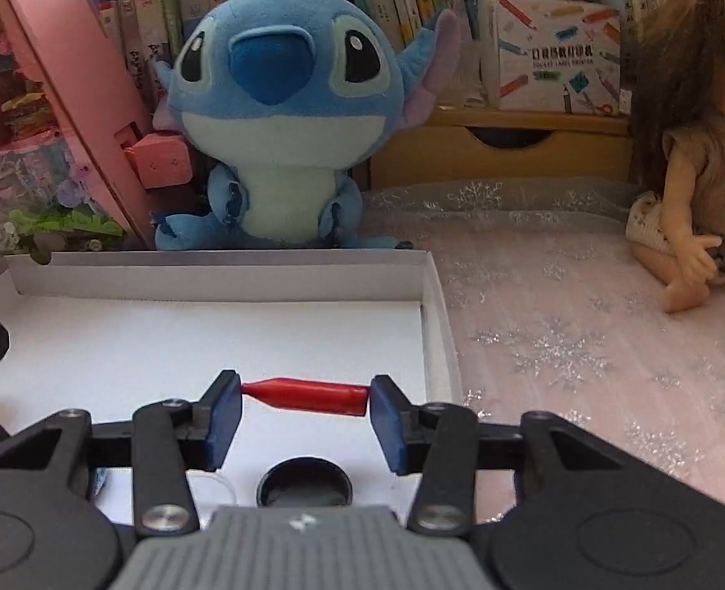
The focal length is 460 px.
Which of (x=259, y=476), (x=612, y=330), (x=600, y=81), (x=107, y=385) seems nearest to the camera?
(x=259, y=476)

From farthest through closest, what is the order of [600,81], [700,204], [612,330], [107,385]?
[600,81]
[700,204]
[612,330]
[107,385]

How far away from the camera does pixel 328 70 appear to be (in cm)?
23.1

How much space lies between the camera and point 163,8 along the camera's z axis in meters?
0.323

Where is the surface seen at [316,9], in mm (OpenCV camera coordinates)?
(-22, -158, 227)

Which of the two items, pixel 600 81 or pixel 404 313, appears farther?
pixel 600 81

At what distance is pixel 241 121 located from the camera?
0.240 metres

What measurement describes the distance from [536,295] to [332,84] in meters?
0.171

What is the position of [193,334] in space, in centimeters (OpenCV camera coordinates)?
(-9.2, 2.3, 24.7)

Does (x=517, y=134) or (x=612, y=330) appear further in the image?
(x=517, y=134)

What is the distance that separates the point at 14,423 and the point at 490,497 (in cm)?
22.0

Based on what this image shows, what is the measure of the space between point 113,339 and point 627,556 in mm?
263

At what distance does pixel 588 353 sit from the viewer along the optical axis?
23.0 centimetres

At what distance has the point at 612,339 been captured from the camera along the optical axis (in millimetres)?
239

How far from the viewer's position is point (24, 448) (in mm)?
66

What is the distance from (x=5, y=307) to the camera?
0.264 m

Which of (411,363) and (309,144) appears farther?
(309,144)

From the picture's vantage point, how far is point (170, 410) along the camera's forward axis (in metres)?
0.094

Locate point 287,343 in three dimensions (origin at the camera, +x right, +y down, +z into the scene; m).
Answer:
(-0.038, 0.025, 0.240)

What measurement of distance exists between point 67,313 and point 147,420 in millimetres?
229

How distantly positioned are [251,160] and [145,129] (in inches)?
4.95

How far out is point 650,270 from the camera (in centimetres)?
29.3

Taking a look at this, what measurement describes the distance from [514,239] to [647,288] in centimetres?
10.5
